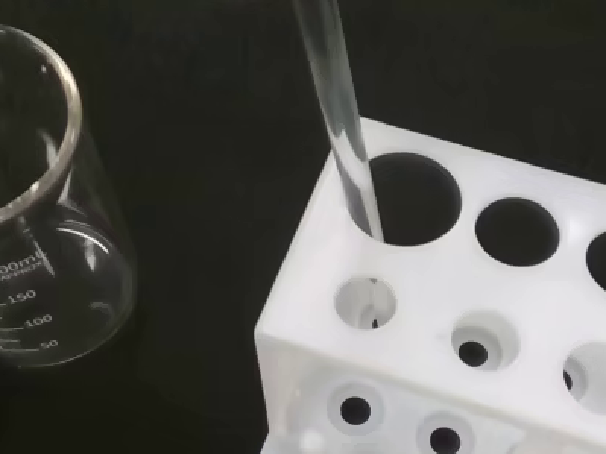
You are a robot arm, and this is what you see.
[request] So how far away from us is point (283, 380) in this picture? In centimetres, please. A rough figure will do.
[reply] 25
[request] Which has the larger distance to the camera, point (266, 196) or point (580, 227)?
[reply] point (266, 196)
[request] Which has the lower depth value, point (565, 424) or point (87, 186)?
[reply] point (565, 424)
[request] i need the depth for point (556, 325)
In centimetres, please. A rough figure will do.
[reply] 22
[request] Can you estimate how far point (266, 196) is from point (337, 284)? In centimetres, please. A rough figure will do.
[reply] 12
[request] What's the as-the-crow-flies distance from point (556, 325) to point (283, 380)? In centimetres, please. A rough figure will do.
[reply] 7
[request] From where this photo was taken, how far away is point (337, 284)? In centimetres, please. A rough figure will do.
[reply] 23
